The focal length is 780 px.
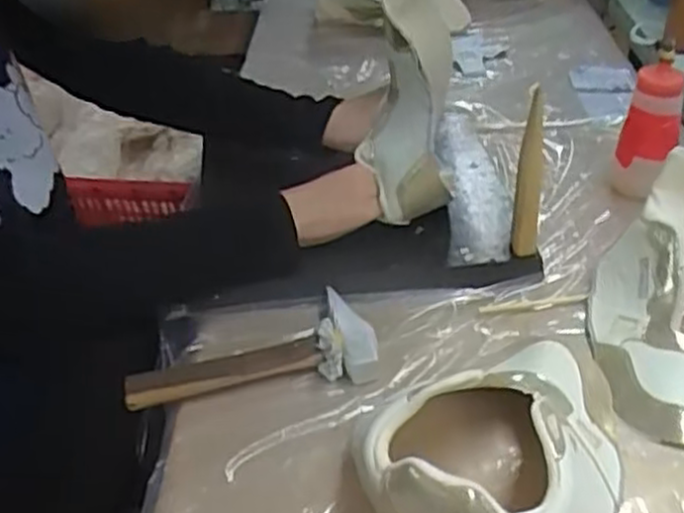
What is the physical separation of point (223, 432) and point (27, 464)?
0.25 m

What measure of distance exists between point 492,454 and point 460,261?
198 millimetres

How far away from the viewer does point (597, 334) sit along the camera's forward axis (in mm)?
608

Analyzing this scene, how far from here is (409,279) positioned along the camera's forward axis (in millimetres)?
673

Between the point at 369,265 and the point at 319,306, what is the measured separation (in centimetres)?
5.5

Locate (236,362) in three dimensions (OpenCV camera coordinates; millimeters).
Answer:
(-78, 80, 596)

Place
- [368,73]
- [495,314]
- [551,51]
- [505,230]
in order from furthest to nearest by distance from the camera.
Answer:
[551,51], [368,73], [505,230], [495,314]

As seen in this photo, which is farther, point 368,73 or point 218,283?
point 368,73

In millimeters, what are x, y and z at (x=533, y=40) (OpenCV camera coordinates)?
(288, -326, 1167)

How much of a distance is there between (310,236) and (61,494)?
332 millimetres

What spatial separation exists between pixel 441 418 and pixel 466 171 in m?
0.33

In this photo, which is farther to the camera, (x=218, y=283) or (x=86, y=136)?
(x=86, y=136)

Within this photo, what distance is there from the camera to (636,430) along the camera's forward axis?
538 millimetres

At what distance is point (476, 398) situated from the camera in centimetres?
53.6

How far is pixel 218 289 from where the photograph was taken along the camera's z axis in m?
0.65

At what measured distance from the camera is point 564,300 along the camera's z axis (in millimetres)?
651

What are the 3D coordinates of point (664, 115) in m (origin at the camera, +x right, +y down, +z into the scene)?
(0.314, -0.138, 0.739)

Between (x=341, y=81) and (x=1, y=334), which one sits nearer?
(x=1, y=334)

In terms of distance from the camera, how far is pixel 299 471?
52.3cm

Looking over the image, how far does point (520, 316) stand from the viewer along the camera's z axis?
646 mm

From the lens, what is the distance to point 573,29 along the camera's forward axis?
1.20 metres

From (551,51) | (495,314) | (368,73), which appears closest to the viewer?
(495,314)

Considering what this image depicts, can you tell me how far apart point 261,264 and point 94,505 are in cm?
28.9
